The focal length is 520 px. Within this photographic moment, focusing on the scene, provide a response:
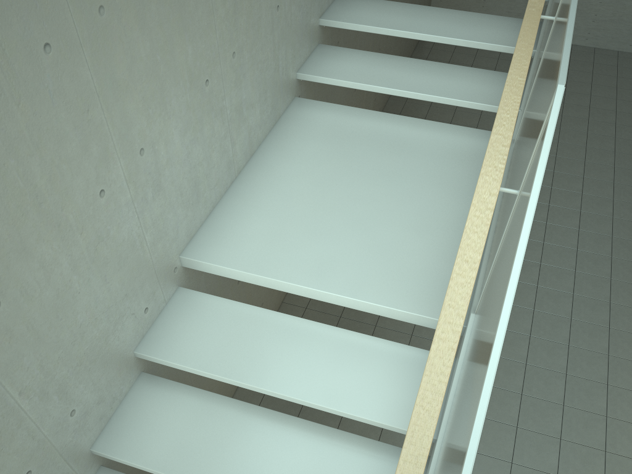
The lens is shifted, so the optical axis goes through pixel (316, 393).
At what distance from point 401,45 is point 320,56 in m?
3.75

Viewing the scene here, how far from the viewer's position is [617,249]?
17.0 ft

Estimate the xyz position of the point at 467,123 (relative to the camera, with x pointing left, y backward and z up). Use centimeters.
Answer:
(-188, -650, 336)

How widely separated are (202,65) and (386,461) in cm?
205

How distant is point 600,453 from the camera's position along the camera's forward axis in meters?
3.88

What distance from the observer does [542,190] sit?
5714 mm

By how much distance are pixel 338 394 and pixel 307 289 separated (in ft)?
1.91

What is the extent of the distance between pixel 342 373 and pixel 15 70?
1.64 meters

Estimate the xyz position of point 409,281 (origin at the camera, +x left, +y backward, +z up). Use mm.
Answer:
(-473, -2651, 567)

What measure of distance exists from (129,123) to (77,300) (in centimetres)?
74

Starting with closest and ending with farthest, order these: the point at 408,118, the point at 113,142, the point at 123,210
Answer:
the point at 113,142, the point at 123,210, the point at 408,118

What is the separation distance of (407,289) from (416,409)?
1180 millimetres

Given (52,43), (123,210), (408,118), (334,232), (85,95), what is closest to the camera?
(52,43)

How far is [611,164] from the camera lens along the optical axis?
600 cm

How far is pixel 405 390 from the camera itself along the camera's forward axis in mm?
2452

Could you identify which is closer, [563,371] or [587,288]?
[563,371]

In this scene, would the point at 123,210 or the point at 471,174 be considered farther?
the point at 471,174

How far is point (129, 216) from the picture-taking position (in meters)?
2.26

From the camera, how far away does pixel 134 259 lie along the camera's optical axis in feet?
7.80

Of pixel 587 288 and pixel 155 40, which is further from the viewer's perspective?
pixel 587 288

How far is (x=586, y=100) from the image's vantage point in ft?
22.4

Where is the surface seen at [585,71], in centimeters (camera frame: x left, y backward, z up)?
(-374, -728, 448)

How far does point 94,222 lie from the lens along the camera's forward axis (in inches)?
80.8
